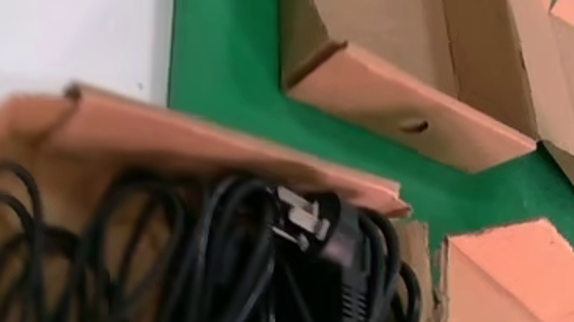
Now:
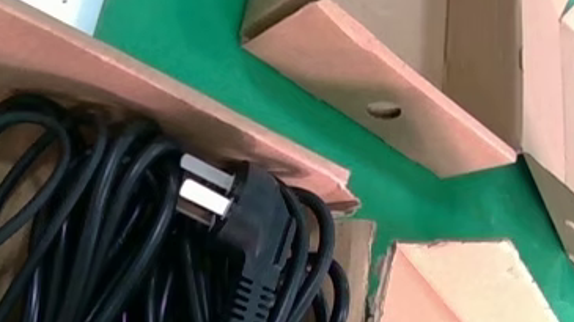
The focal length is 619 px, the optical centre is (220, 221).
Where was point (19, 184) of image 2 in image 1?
[140, 240]
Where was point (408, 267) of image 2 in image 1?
[461, 256]
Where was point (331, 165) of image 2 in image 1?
[383, 181]
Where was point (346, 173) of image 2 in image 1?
[397, 186]
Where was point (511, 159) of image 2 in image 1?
[532, 147]
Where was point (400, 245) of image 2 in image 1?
[451, 238]
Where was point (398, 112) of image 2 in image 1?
[426, 125]
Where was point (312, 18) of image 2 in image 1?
[342, 63]
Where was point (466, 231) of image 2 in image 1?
[504, 218]
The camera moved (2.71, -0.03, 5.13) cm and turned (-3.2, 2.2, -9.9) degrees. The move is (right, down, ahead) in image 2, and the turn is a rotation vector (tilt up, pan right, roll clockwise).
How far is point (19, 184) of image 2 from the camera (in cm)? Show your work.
In image 1: (140, 240)
Lens distortion: small
Corrected for the turn = (140, 240) rotated by (3.2, -2.2, 9.9) degrees = (117, 189)
Shift in x = 117 − 19 = 98 px
Pixels from centre = 117 − 220 = -103 px
Depth = (focal length × move right − pixels from centre × move ahead) ÷ shift = (619 × 2.71 − (-103) × 5.13) ÷ 98 = (1677.49 − (-528.39)) ÷ 98 = 2205.88 ÷ 98 = 22.5 cm
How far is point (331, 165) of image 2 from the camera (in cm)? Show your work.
In image 1: (383, 181)
Lens distortion: small
Corrected for the turn = (383, 181) rotated by (3.2, -2.2, 9.9) degrees = (366, 173)
Shift in x = 366 − 331 = 35 px
Pixels from centre = 366 − 220 = 146 px
Depth = (focal length × move right − pixels from centre × move ahead) ÷ shift = (619 × 2.71 − 146 × 5.13) ÷ 35 = (1677.49 − 748.98) ÷ 35 = 928.51 ÷ 35 = 26.5 cm
